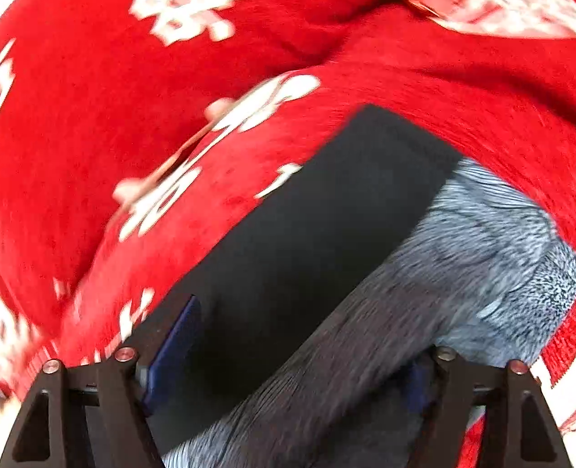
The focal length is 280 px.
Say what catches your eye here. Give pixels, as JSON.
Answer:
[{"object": "patterned band", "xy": [472, 261]}, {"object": "pants", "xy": [313, 234]}]

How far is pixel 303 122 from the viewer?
28.3 centimetres

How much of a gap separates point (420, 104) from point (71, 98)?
45.1cm

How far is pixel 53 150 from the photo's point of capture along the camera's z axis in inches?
11.77

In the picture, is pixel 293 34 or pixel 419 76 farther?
pixel 293 34

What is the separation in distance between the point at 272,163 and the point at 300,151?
0.031 m

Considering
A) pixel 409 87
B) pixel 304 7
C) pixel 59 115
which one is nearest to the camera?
pixel 409 87

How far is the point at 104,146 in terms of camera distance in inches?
13.32

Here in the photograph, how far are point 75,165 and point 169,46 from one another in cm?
22.7

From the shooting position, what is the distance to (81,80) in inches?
10.94

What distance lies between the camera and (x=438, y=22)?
290mm

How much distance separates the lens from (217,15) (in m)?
0.318

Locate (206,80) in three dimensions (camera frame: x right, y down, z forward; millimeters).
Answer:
(-124, -232, 366)

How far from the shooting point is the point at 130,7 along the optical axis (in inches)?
10.23

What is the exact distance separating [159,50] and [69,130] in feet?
0.590

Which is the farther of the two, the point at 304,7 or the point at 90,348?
the point at 304,7

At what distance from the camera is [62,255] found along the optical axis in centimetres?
37.7

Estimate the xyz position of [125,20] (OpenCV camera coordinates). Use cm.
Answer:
(-23.9, -31.1, 26.6)
